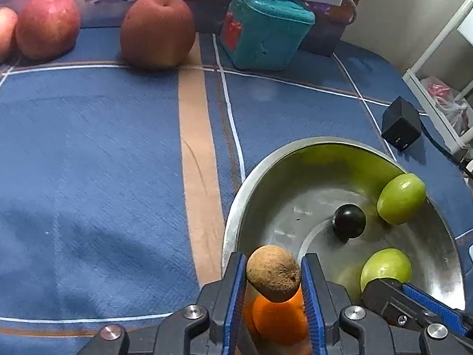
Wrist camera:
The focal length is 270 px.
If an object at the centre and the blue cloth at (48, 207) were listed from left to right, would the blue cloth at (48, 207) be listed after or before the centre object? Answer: Before
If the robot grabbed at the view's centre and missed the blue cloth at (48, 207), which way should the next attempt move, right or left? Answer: Left
